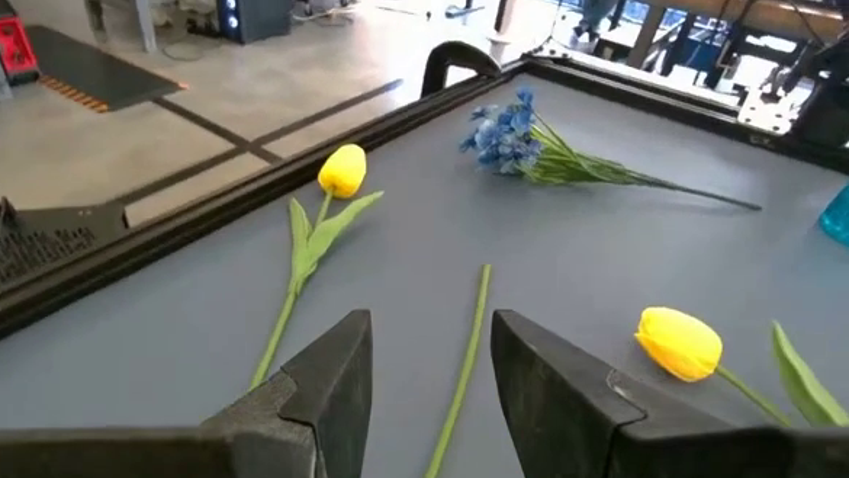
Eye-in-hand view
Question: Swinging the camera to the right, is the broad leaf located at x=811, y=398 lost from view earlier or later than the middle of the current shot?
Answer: later

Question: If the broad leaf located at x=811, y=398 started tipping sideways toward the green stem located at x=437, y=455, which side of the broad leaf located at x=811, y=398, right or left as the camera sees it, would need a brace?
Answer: left

